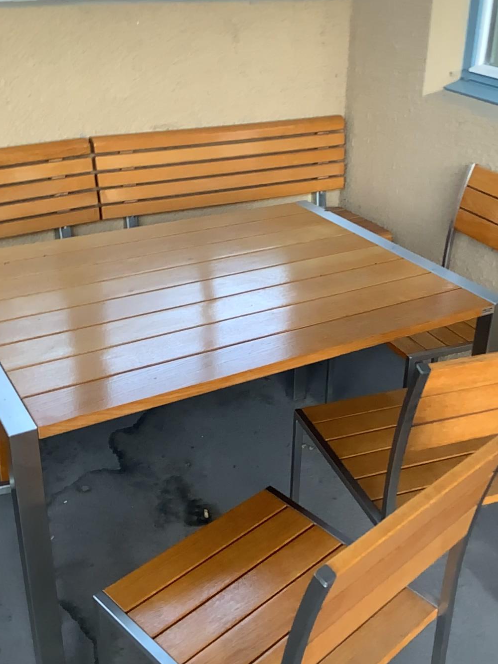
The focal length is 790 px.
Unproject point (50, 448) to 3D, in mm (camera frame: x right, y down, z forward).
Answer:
(-625, 366, 2512)

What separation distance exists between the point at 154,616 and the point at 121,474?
3.63 feet

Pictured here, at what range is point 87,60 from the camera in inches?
111

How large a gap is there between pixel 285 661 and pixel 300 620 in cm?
20

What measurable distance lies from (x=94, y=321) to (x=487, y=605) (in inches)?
47.6

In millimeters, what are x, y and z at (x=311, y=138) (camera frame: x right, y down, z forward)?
(263, -811, 3287)

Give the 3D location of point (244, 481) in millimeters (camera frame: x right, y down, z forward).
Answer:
(-13, 459, 2434)

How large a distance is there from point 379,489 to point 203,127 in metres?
1.85

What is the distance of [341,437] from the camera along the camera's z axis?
74.7 inches

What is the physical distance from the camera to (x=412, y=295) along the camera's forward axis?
6.31 feet

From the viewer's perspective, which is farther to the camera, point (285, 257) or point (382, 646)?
point (285, 257)

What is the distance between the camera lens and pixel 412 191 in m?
2.98

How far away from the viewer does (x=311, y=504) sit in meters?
2.37

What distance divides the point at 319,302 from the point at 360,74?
5.28 ft

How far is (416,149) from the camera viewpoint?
9.58ft

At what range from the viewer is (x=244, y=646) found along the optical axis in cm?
132

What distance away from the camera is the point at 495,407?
1.50 meters

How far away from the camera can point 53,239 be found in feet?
7.30

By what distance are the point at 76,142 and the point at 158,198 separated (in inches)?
14.9
